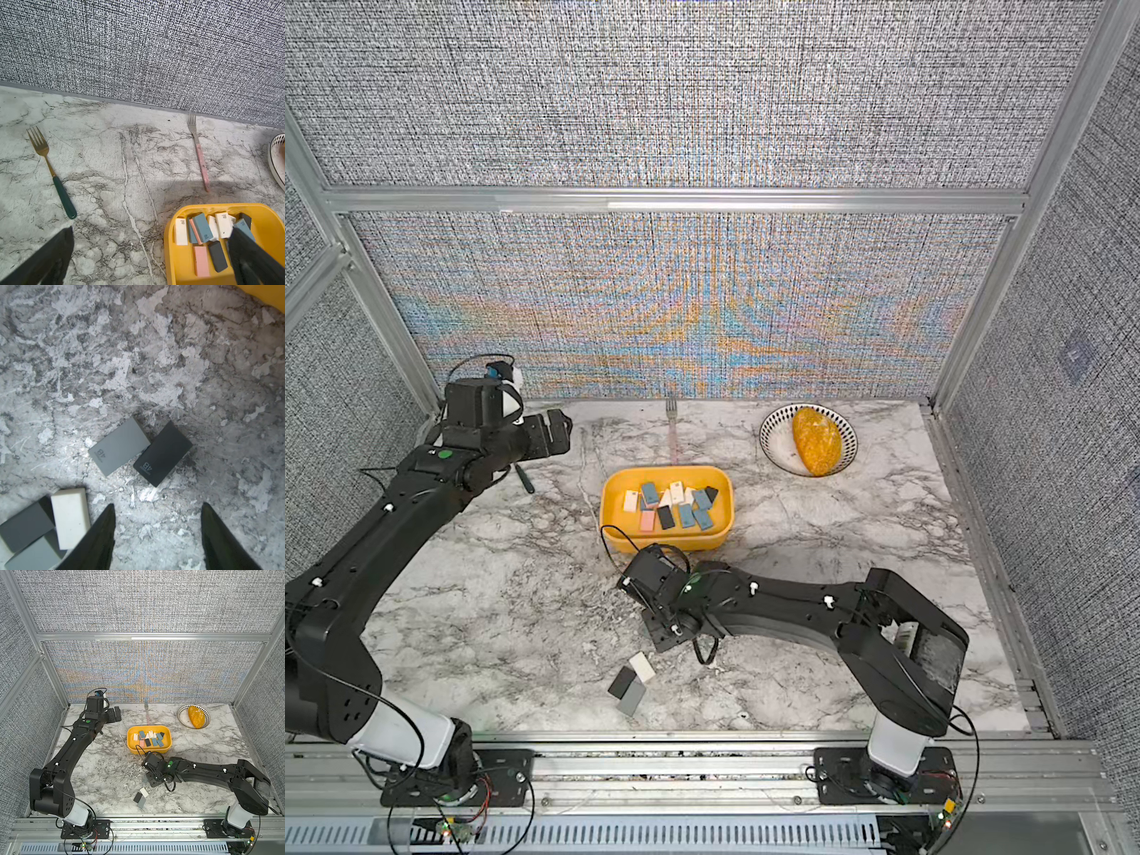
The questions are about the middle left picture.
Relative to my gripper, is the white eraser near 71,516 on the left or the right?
left
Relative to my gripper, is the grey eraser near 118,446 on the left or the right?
left
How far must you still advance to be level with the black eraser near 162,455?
4.0 centimetres
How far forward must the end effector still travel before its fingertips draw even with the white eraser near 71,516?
2.3 centimetres
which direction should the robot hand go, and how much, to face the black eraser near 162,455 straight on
0.2 centimetres right and 1.1 centimetres up
